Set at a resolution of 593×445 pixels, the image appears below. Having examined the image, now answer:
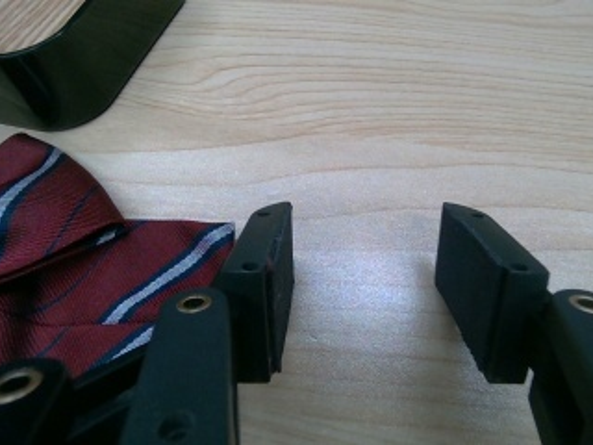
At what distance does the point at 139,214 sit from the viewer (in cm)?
12.6

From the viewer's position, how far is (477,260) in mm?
74

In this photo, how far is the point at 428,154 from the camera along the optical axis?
0.13 m

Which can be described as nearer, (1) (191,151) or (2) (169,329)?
(2) (169,329)

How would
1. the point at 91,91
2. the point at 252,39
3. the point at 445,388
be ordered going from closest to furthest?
the point at 445,388 < the point at 91,91 < the point at 252,39

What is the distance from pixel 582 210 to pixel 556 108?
0.141 ft

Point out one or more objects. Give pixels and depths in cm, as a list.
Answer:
- striped cloth (52, 251): 10.7 cm

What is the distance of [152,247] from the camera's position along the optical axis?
111 mm

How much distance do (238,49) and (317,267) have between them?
0.10 metres

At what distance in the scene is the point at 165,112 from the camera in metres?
0.15

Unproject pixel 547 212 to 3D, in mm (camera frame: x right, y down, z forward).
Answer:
(77, -3, 116)

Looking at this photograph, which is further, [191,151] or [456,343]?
[191,151]

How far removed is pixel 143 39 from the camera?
0.513ft

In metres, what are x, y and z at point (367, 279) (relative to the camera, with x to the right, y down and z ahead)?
(0.020, 0.016, 0.110)

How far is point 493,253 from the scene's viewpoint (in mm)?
70

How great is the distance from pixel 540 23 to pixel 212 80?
0.450ft

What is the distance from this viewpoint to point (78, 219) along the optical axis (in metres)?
0.11
